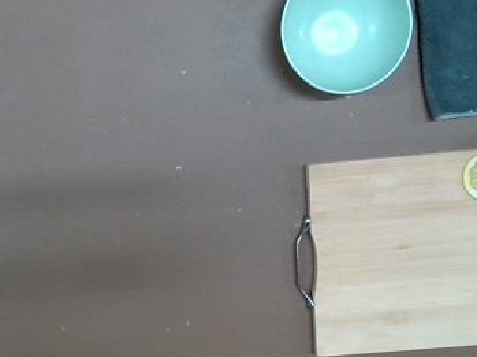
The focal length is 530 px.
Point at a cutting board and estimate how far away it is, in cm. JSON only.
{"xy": [416, 257], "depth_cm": 62.2}
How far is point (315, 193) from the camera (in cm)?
61.1
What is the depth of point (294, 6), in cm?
55.3
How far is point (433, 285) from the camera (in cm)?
62.7
